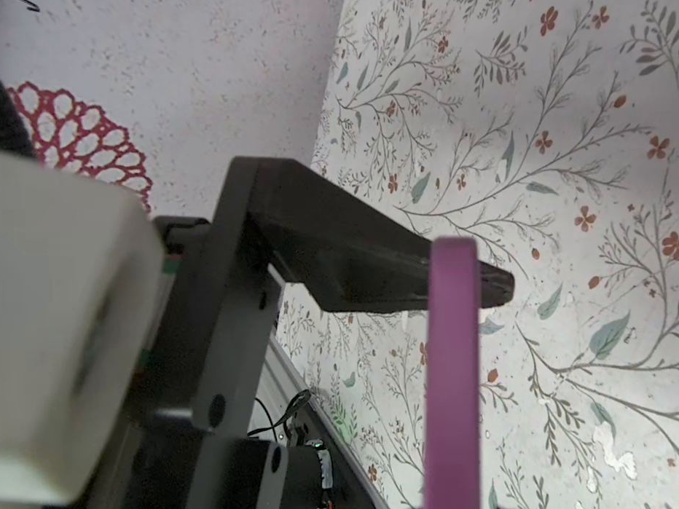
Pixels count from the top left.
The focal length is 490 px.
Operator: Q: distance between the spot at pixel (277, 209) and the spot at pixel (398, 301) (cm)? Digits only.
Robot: 5.4
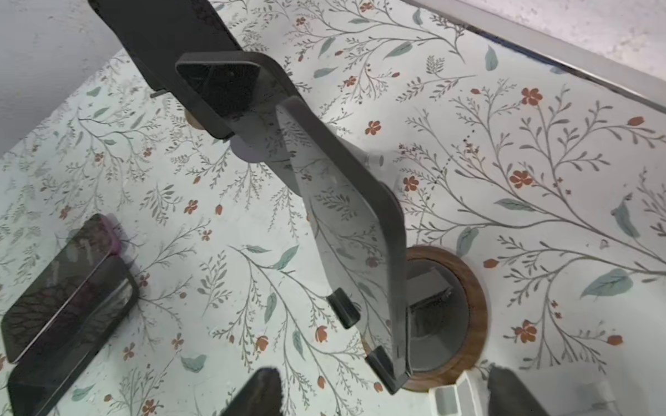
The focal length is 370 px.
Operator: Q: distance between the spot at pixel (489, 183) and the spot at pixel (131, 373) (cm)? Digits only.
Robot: 35.1
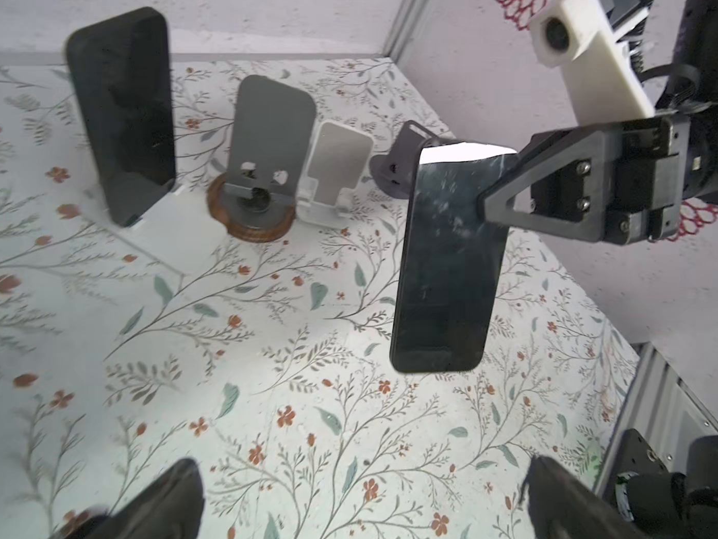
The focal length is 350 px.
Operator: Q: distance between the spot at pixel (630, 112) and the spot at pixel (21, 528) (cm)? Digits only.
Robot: 44.3
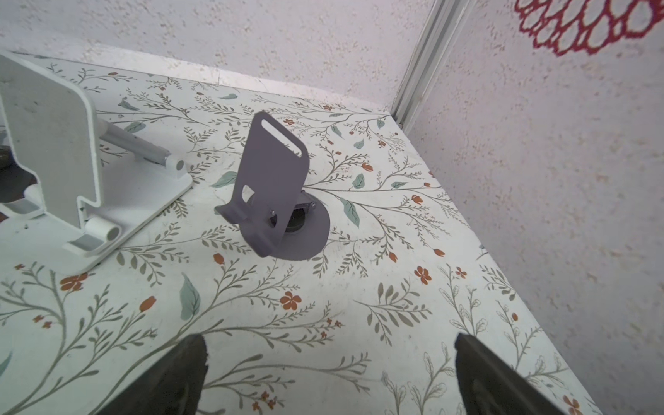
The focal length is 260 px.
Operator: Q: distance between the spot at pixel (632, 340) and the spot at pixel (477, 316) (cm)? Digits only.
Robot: 13.7
